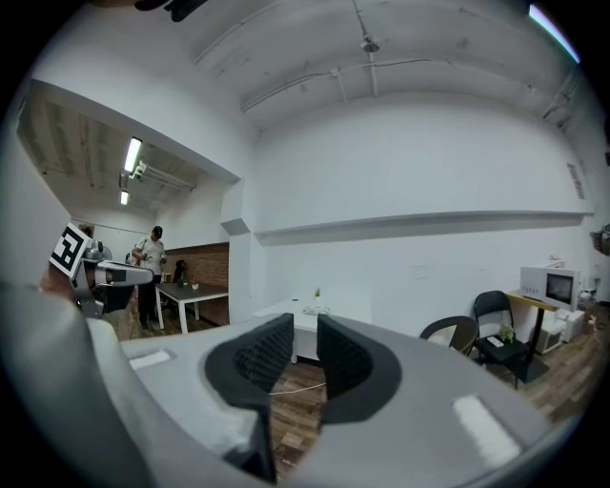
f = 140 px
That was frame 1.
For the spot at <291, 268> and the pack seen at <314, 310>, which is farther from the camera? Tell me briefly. Farther: the spot at <291, 268>
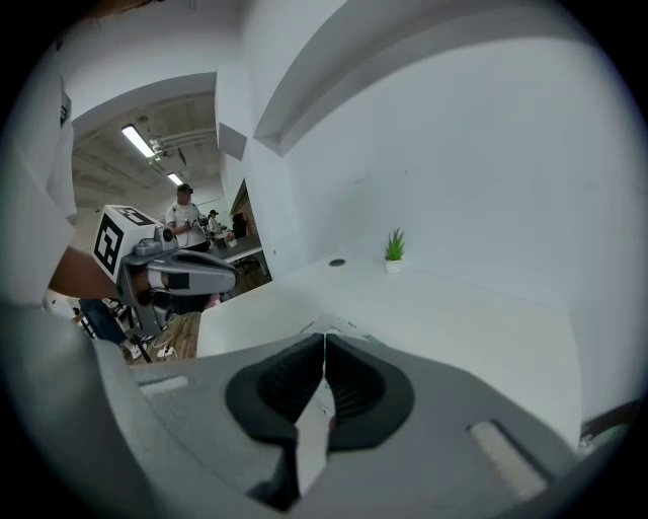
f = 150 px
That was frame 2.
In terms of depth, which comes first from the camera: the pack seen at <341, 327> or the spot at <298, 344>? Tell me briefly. Looks like the spot at <298, 344>.
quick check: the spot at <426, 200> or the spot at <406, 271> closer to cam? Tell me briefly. Should be the spot at <426, 200>.
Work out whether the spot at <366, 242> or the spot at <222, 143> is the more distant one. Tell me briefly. The spot at <222, 143> sits farther back.
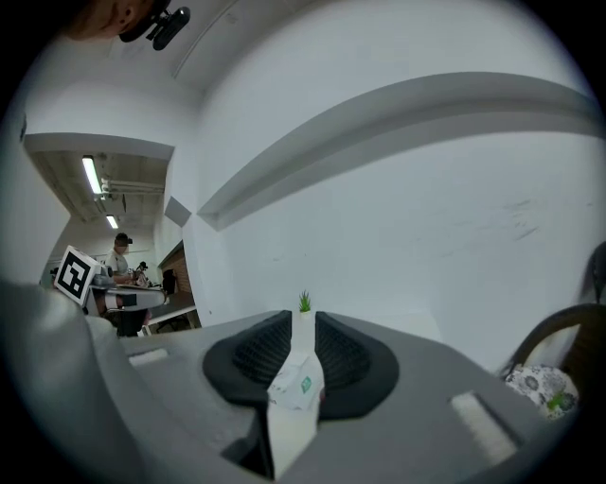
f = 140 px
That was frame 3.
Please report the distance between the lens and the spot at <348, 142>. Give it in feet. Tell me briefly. Somewhere near 1.6 feet.
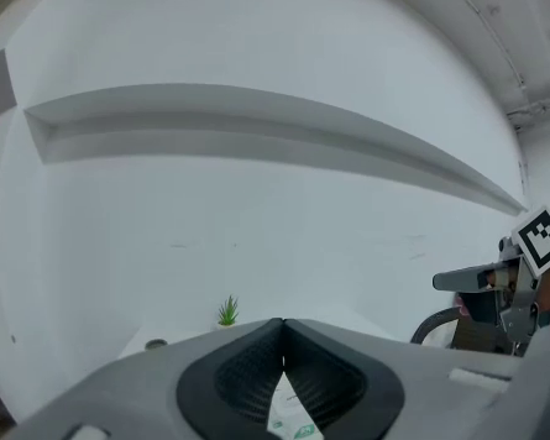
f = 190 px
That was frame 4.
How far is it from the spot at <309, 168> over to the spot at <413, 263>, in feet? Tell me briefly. approx 2.4 feet
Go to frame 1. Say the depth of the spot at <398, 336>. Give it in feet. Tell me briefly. Maybe 0.2 feet.
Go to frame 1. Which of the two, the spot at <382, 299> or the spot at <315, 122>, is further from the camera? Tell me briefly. That would be the spot at <315, 122>.
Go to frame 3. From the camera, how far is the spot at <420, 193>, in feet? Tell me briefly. Estimated at 1.2 feet.
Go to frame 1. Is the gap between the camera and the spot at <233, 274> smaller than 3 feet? no
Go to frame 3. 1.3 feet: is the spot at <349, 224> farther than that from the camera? yes
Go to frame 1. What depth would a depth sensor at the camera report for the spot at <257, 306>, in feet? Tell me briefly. Its depth is about 5.2 feet.
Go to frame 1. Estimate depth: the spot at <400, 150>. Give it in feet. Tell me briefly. The depth is 3.5 feet.
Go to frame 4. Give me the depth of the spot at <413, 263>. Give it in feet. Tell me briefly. 2.6 feet, roughly.
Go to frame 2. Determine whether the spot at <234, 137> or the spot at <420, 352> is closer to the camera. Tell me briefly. The closer one is the spot at <420, 352>.
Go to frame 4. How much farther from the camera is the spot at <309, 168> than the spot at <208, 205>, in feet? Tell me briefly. I'd say 0.3 feet.
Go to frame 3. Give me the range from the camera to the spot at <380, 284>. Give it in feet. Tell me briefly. 1.5 feet or so.
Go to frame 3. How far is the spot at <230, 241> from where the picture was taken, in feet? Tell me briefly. Looks like 3.1 feet.
